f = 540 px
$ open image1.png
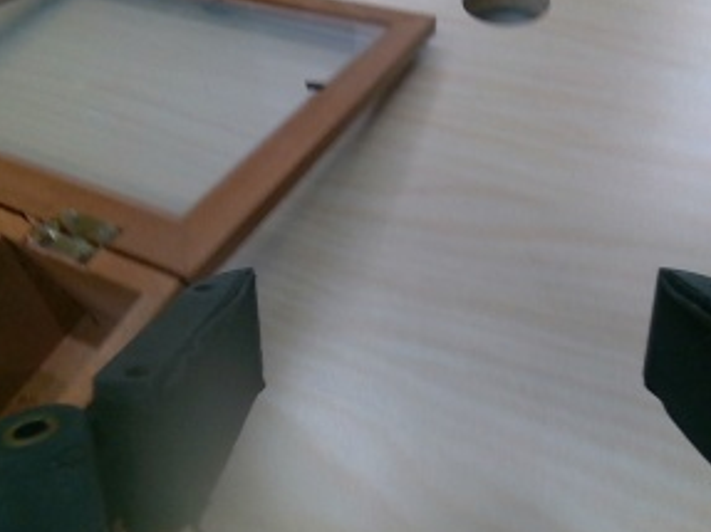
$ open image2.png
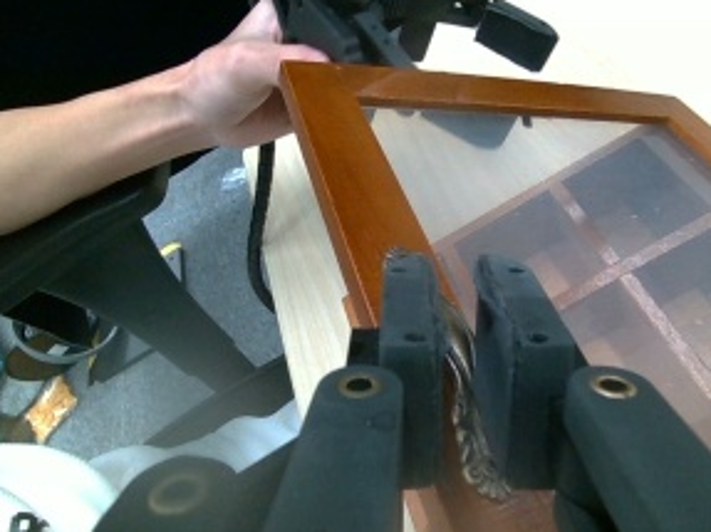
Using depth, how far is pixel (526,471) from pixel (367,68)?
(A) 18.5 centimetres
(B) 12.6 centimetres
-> (A) 18.5 centimetres
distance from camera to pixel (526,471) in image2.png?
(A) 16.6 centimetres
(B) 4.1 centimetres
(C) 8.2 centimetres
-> (C) 8.2 centimetres
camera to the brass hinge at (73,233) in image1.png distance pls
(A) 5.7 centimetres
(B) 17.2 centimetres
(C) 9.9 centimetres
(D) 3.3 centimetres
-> (B) 17.2 centimetres
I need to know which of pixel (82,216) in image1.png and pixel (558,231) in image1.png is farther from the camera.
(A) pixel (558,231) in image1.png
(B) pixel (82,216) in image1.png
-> (A) pixel (558,231) in image1.png
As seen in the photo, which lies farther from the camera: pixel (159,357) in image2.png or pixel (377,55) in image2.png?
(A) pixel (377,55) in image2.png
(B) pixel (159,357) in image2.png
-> (B) pixel (159,357) in image2.png
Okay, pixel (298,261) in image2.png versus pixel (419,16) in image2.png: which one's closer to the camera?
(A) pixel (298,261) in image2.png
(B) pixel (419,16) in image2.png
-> (B) pixel (419,16) in image2.png
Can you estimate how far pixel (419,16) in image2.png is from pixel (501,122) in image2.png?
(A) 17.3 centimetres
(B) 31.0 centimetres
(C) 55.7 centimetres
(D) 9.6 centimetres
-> (D) 9.6 centimetres
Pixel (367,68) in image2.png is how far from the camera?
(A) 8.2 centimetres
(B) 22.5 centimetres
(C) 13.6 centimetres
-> (B) 22.5 centimetres
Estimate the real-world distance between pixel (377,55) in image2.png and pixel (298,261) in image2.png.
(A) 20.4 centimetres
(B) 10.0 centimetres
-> (A) 20.4 centimetres
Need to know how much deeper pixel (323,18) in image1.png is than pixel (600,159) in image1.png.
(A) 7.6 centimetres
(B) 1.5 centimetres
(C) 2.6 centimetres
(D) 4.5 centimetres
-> (A) 7.6 centimetres
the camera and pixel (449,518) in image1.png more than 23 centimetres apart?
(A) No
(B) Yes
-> (A) No
